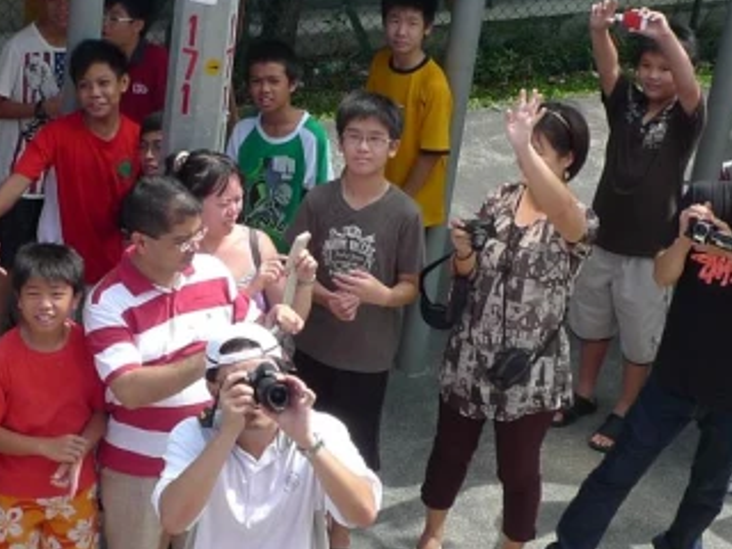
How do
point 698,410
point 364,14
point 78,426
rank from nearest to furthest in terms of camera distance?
point 78,426, point 698,410, point 364,14

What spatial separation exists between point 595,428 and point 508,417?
5.36ft

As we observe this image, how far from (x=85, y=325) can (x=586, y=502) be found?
1892 millimetres

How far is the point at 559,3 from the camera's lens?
12144mm

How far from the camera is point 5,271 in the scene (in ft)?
21.6

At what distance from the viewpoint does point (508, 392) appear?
5921 millimetres

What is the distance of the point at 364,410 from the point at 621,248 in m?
1.44

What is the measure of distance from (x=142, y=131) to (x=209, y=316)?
4.51ft

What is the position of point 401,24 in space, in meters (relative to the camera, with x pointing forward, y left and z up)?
(6.69, -0.12, 0.88)

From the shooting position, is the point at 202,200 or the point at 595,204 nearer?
the point at 202,200

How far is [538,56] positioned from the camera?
1181 cm

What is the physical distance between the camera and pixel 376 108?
228 inches

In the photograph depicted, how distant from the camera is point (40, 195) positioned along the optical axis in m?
6.76

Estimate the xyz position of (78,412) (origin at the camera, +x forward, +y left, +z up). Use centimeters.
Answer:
(517, 78, -38)

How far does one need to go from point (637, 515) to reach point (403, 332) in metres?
1.24

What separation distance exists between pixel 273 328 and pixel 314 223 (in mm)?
488

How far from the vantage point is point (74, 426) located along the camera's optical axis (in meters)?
5.19

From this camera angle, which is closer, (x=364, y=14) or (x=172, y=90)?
(x=172, y=90)

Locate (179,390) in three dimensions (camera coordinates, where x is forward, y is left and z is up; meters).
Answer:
(5.01, 0.49, -0.31)

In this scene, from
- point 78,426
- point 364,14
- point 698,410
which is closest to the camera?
point 78,426

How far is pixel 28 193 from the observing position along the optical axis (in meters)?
6.54

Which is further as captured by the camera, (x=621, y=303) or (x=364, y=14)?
(x=364, y=14)

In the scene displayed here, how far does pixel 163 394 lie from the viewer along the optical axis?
16.3 feet
